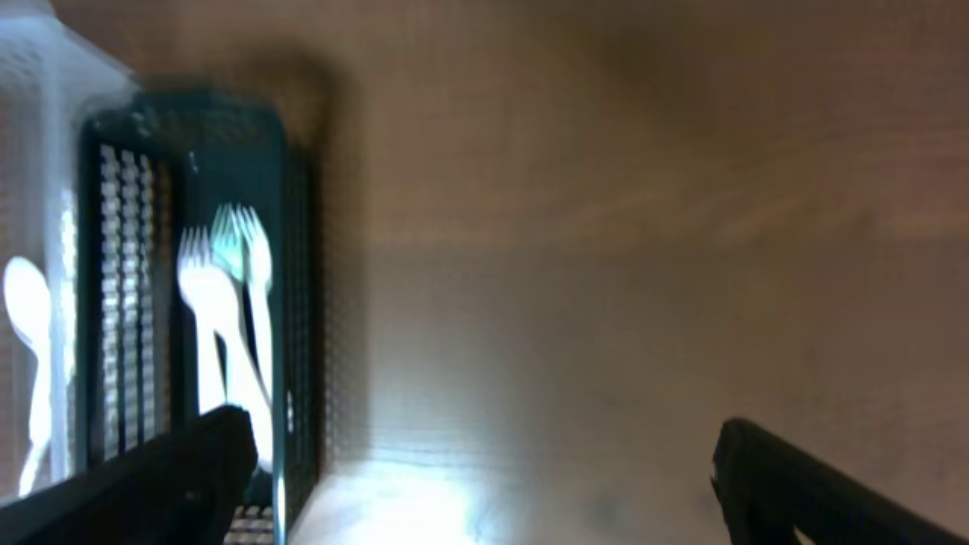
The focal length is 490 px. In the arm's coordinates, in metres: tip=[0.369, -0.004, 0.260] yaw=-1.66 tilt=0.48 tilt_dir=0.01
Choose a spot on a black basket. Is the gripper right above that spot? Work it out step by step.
Black basket: pixel (209, 133)
Where the gripper would land: (501, 336)
Gap right in the picture ≈ -0.198 m
Gap up in the picture ≈ 0.140 m
Picture right, in the arm's axes = (cos(yaw), sin(yaw)) = (cos(-1.66), sin(-1.66)) = (-0.089, -0.996)
Picture up, in the arm's axes = (-sin(yaw), cos(yaw)) = (0.996, -0.089)
Move = gap right × picture right + gap up × picture up = -0.198 × (-0.089, -0.996) + 0.140 × (0.996, -0.089) = (0.157, 0.185) m
New position = tip + move = (0.369, -0.004) + (0.157, 0.185) = (0.526, 0.181) m
Length of the move = √(0.157² + 0.185²) = 0.243 m
Lined up (within 0.02 m)? 0.243 ≥ 0.02, so no
